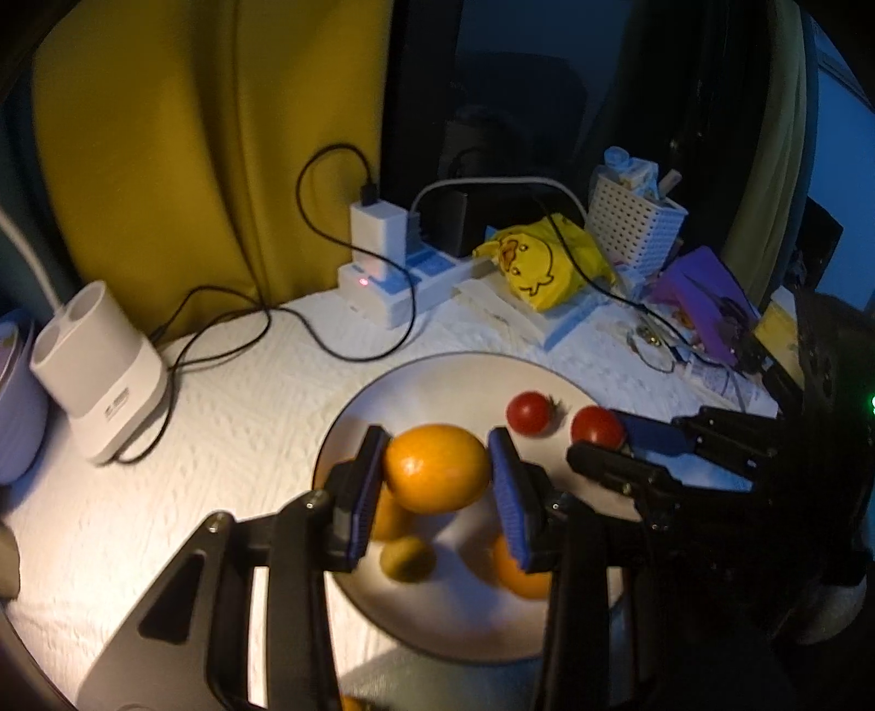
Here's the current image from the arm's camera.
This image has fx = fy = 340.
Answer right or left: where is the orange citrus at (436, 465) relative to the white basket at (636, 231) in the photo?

left

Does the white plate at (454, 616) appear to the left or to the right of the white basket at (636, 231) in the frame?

left

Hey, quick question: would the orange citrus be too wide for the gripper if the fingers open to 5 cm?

nope

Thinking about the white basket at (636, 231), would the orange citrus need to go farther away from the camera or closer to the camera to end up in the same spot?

farther

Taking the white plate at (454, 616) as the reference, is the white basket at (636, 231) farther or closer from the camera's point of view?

farther

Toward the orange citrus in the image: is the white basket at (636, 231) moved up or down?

down

